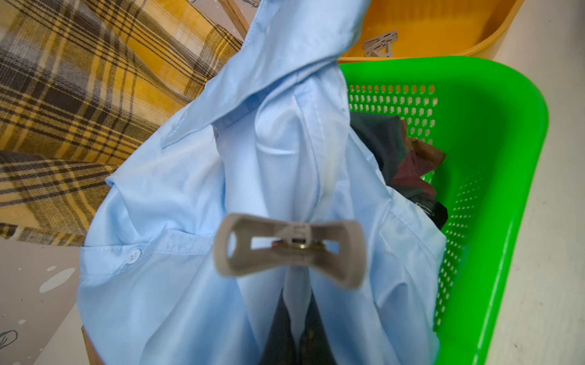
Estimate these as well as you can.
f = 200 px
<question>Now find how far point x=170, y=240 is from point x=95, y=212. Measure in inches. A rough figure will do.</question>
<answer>3 inches.</answer>
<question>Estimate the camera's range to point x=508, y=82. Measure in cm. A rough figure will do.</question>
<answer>14 centimeters.</answer>
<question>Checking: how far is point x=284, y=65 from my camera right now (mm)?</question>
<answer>89 millimeters.</answer>
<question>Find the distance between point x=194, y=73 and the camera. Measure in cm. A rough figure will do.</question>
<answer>38 centimeters.</answer>
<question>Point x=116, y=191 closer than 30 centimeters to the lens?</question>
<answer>Yes.</answer>
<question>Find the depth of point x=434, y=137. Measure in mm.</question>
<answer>218 millimeters.</answer>
